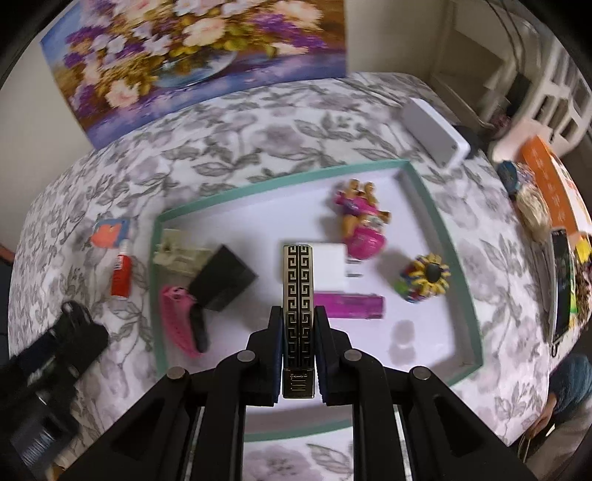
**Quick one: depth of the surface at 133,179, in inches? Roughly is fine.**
Around 11 in

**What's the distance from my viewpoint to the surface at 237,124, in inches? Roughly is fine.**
Around 12 in

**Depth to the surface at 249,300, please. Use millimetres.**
Around 206 mm

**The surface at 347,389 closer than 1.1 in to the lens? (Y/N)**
N

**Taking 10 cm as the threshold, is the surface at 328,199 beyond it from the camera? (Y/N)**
Y

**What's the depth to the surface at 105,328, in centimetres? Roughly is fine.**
Around 21 cm

